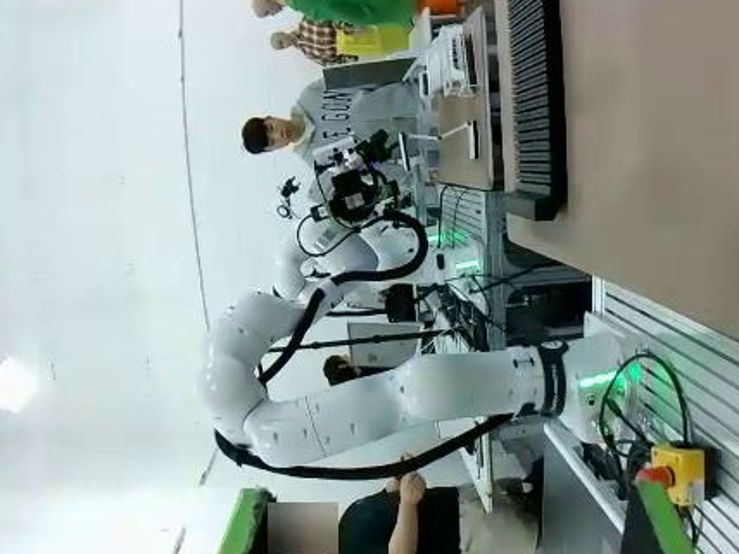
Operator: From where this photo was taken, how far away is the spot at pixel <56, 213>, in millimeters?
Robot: From the viewpoint of this photo, the spot at pixel <56, 213> is 4995 mm away.
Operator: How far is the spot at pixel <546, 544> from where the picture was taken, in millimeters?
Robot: The camera sees the spot at pixel <546, 544> at a depth of 1292 mm.
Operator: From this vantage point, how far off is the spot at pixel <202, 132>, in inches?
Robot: The range from the camera to the spot at pixel <202, 132> is 194.7 in.
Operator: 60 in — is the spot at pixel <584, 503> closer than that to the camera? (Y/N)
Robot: Y
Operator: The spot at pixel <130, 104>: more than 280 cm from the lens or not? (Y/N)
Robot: Y
